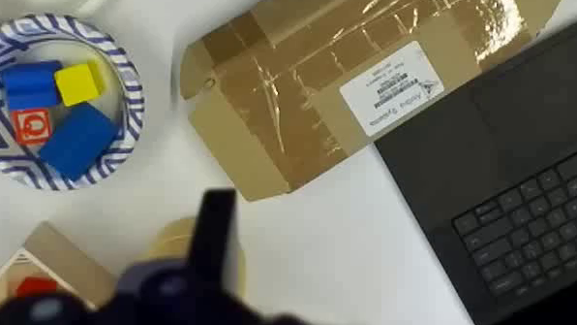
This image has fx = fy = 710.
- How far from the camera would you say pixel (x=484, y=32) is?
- 22.3 in.
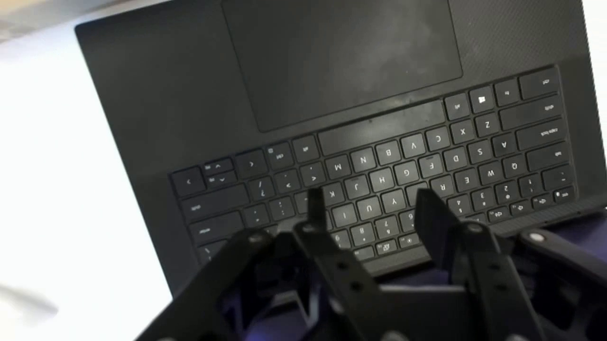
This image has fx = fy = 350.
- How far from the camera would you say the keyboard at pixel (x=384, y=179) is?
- 9.9 in.
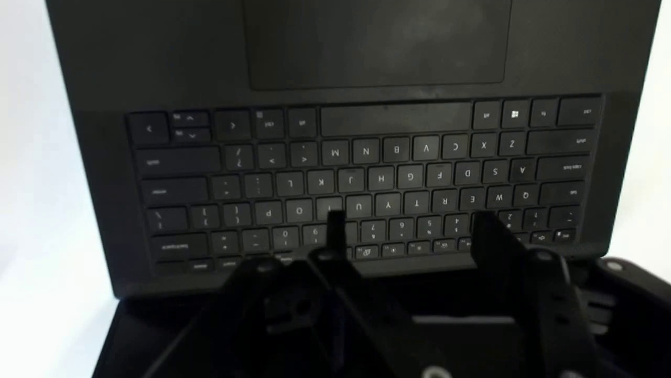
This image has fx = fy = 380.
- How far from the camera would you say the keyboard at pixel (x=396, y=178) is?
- 9.5 in.
